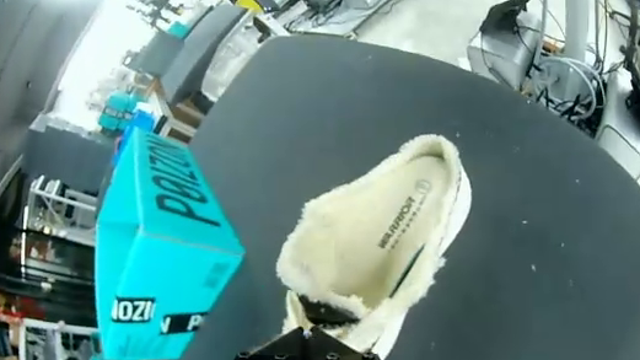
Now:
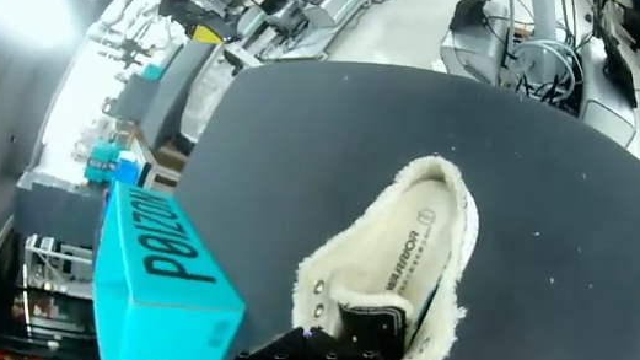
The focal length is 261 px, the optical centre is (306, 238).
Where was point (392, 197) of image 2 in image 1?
[394, 164]
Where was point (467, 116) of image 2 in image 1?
[476, 109]
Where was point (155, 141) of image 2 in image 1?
[174, 97]
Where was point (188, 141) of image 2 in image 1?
[207, 100]
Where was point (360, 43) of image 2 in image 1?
[390, 29]
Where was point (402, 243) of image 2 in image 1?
[398, 207]
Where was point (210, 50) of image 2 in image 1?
[240, 16]
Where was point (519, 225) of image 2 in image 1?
[508, 211]
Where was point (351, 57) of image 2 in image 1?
[380, 41]
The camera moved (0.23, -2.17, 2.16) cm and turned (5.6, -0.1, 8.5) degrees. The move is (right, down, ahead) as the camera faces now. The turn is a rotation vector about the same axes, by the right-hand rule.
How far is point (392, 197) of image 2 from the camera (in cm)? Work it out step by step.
Same point in image 1: (394, 164)
Lens distortion: too large to triangulate
Estimated depth ≈ 18.6 cm
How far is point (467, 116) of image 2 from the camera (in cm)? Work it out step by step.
Same point in image 1: (476, 109)
Lens distortion: too large to triangulate
Estimated depth ≈ 19.9 cm
